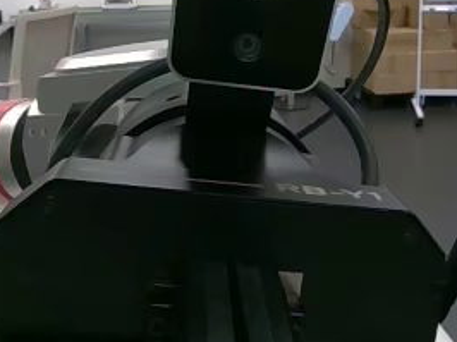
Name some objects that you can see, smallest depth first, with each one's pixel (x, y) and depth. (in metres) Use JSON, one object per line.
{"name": "brown cardboard box", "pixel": [432, 21], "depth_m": 4.934}
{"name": "brown cardboard box", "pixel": [440, 38], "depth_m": 4.949}
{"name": "brown cardboard box", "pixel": [444, 61], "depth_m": 4.964}

